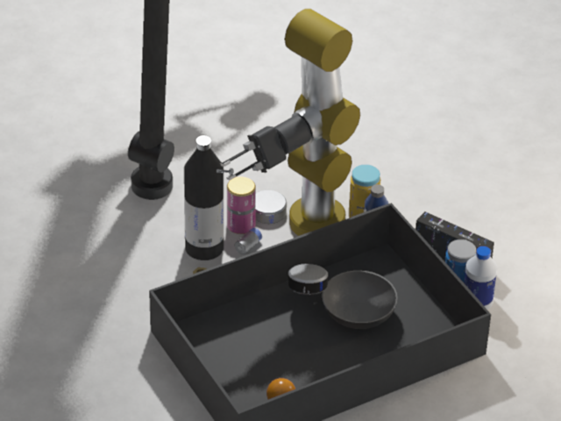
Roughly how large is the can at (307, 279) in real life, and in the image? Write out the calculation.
Real size ~ 8.3 cm
Opposite edges: (288, 279), (327, 279)
Size in pixels = 327 - 288 = 39 px
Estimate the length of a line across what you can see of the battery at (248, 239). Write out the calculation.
Real size ~ 6.9 cm
Opposite edges: (237, 250), (259, 231)
Size in pixels = sqrt((259 - 237)**2 + (250 - 231)**2) = 29 px
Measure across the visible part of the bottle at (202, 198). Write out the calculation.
Real size ~ 8.6 cm
Opposite edges: (184, 198), (223, 198)
Size in pixels = 223 - 184 = 39 px
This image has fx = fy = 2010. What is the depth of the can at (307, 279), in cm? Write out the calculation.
Depth = focal length * real size / size in pixels = 2010 * 8.3 / 39 = 427.8 cm
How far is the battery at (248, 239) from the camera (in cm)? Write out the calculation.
Depth = focal length * real size / size in pixels = 2010 * 6.9 / 29 = 478.2 cm
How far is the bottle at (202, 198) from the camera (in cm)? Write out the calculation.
Depth = focal length * real size / size in pixels = 2010 * 8.6 / 39 = 443.2 cm
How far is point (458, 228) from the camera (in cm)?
446.5
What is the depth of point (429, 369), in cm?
422.4
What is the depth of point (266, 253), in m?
4.357
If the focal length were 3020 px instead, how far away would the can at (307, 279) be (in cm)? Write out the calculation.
Depth = focal length * real size / size in pixels = 3020 * 8.3 / 39 = 642.7 cm
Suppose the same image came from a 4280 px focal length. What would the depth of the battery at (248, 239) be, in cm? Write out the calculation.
Depth = focal length * real size / size in pixels = 4280 * 6.9 / 29 = 1018.3 cm
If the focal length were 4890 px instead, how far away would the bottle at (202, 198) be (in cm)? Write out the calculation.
Depth = focal length * real size / size in pixels = 4890 * 8.6 / 39 = 1078.3 cm
